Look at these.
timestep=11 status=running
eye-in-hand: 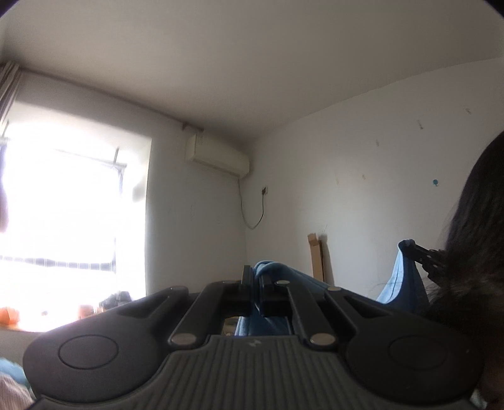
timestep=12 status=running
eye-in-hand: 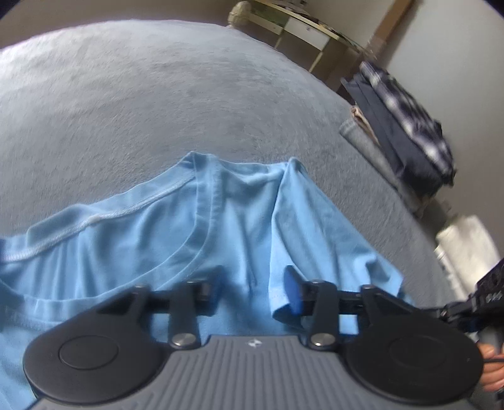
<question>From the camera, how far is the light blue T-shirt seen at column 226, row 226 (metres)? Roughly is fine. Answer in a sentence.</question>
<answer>The camera is 0.2m from the light blue T-shirt seen at column 226, row 226.</answer>
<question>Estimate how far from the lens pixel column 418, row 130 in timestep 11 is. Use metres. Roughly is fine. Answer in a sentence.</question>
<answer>I'd say 1.6m.</answer>
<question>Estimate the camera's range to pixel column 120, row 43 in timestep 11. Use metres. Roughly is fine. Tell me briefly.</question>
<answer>Somewhere near 1.3m.</answer>
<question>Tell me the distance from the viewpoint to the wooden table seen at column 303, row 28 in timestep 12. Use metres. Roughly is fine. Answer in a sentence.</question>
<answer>The depth is 1.0m.</answer>
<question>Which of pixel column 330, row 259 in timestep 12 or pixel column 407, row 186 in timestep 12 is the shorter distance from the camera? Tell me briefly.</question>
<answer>Pixel column 330, row 259 in timestep 12, it seems.</answer>
